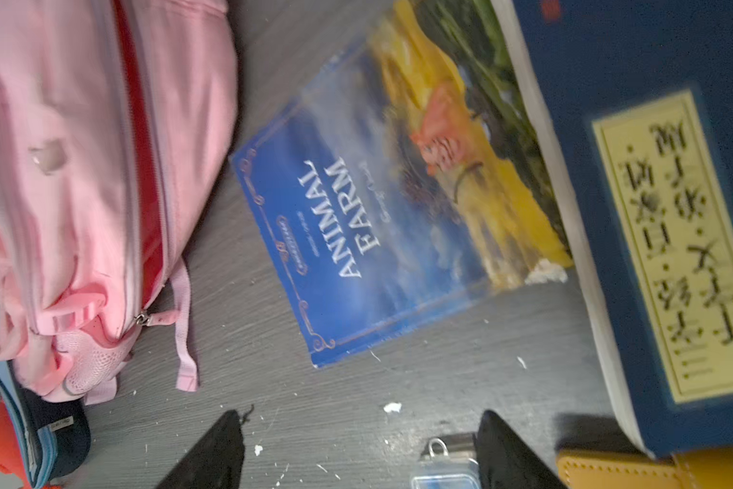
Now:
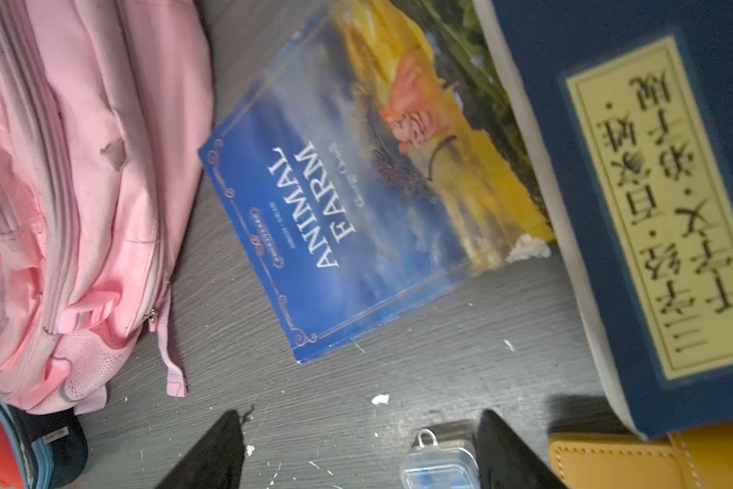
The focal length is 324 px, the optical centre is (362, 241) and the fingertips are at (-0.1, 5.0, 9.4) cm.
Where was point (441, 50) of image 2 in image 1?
[472, 84]
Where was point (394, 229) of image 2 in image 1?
[418, 246]
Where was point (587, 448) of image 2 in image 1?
[595, 465]
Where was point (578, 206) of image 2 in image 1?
[598, 237]
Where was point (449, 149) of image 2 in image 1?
[475, 175]
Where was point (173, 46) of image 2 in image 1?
[203, 56]
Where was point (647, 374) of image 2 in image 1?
[657, 396]
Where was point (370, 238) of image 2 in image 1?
[393, 251]
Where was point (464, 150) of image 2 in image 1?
[489, 176]
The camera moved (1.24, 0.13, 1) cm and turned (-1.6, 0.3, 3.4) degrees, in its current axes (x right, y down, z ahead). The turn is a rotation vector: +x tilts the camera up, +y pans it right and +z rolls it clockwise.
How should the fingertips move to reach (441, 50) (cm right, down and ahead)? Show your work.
In image 1: (472, 84)
Lens distortion: small
With the camera's turn undone = (472, 84) rotated by (1.6, -0.3, -3.4) degrees = (462, 67)
Disparity in x = 462 - 441 = 21 px
Pixels from centre = 462 - 362 = 100 px
Depth = (focal length × move right - pixels from centre × move ahead) / disparity = (324 × 1.24 - 100 × 1) / 21 = (401.76 - 100) / 21 = 301.76 / 21 = 14.4 cm
Right of the camera ≈ 3.5 cm
Down from the camera ≈ -8.0 cm
Offset = (right, down, depth) - fingertips = (3.5, -8.0, 14.4) - (-0.1, 5.0, 9.4) = (3.6, -13.0, 5.0) cm
Between the fingers? no
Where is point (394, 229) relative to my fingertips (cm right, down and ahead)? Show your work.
In image 1: (418, 246)
Lens distortion: small
With the camera's turn undone = (418, 246) rotated by (1.6, -0.3, -3.4) degrees = (416, 234)
Disparity in x = 416 - 394 = 22 px
Pixels from centre = 416 - 362 = 54 px
Depth = (focal length × move right - pixels from centre × move ahead) / disparity = (324 × 1.24 - 54 × 1) / 22 = (401.76 - 54) / 22 = 347.76 / 22 = 15.8 cm
Right of the camera = (x - centre x) × depth / focal length = (394 - 362) × 15.8 / 324 = 1.6 cm
Down from the camera = (y - centre y) × depth / focal length = (229 - 241) × 15.8 / 324 = -0.6 cm
Offset = (right, down, depth) - fingertips = (1.6, -0.6, 15.8) - (-0.1, 5.0, 9.4) = (1.7, -5.6, 6.4) cm
Between the fingers? no
